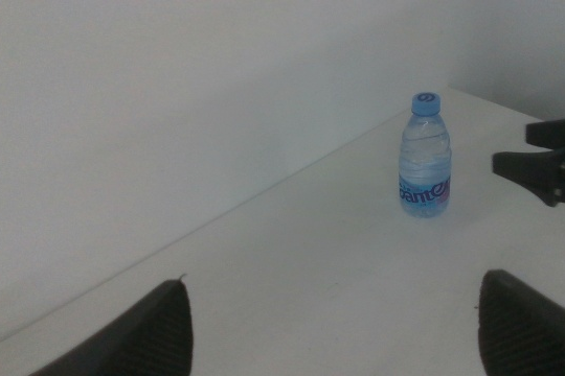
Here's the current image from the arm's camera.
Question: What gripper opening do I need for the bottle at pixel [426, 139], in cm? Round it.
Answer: 6

